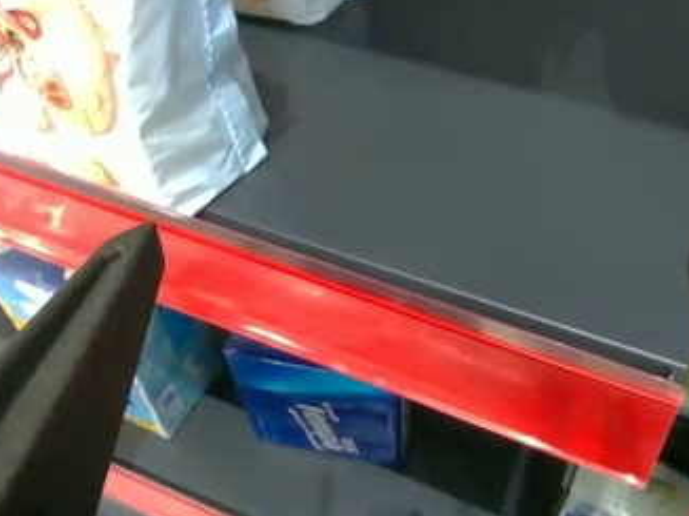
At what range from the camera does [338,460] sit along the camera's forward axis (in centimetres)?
65.4

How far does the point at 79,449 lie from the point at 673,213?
10.07 inches

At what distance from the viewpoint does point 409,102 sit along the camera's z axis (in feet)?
1.104

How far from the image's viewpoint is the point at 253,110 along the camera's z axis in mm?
307

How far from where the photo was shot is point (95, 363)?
0.320 ft

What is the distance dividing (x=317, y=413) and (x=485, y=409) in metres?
0.354

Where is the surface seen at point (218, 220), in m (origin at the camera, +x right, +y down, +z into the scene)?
(-0.053, -0.016, 0.297)

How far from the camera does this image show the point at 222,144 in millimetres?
292

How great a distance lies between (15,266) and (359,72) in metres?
0.374

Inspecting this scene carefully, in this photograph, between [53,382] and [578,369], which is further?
[578,369]

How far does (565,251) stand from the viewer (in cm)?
27.0

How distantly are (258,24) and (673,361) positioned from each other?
279mm

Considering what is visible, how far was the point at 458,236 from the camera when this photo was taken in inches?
10.99

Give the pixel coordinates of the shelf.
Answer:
[544, 104]

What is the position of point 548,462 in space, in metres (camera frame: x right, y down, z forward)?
(0.192, 0.192, 0.634)

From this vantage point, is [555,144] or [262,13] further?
[262,13]

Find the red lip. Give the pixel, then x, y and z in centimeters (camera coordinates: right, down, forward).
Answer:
(395, 348), at (2.0, 3.6, 26.9)

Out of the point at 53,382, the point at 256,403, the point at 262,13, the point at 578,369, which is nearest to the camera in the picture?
the point at 53,382

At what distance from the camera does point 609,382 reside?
0.766 feet
